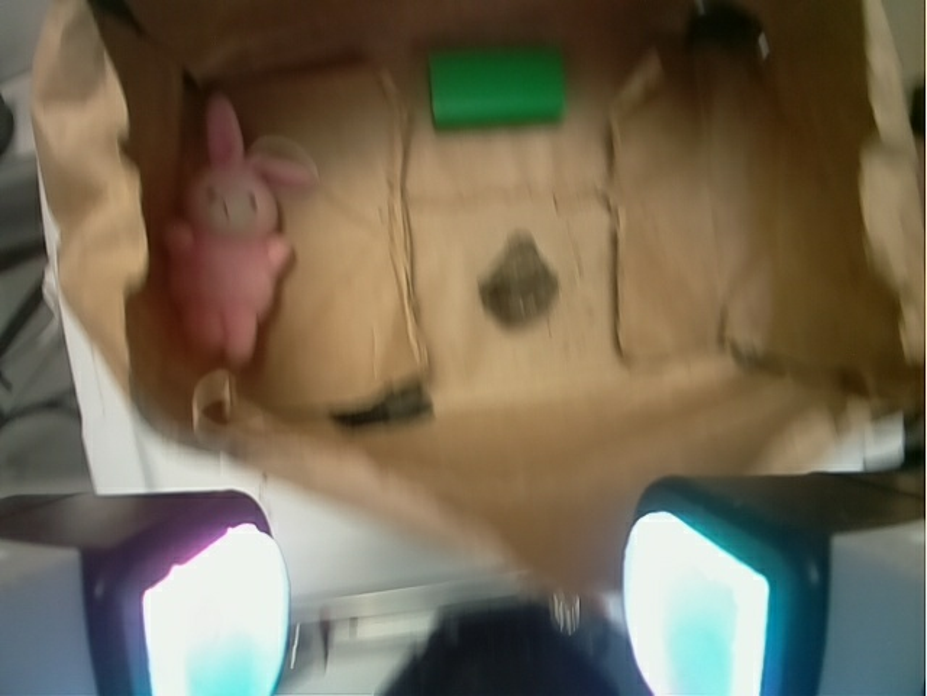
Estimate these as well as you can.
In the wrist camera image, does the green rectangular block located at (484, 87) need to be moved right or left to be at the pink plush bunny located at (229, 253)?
left

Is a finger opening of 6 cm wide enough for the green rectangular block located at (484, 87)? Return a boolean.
true

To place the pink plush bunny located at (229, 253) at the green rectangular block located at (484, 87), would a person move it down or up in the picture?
up

